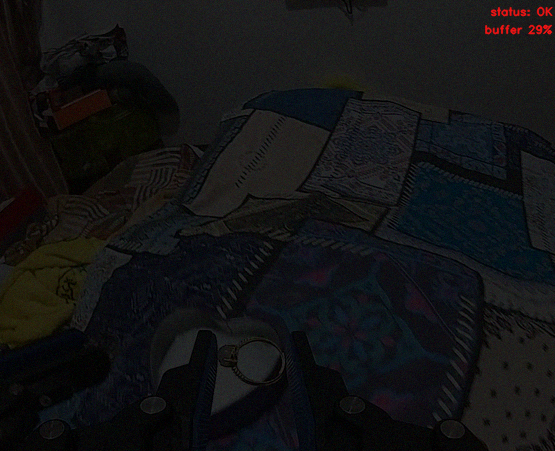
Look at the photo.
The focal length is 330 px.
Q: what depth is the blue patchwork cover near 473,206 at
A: 0.49 meters.
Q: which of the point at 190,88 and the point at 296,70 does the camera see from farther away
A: The point at 190,88.
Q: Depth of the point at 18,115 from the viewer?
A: 1.34 meters.
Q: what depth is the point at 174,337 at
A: 0.24 meters.
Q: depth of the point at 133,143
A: 1.57 meters.
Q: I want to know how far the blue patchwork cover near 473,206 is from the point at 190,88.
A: 1.50 meters.
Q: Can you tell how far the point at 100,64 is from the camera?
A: 1.35 meters.
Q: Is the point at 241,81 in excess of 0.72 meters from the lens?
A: Yes.
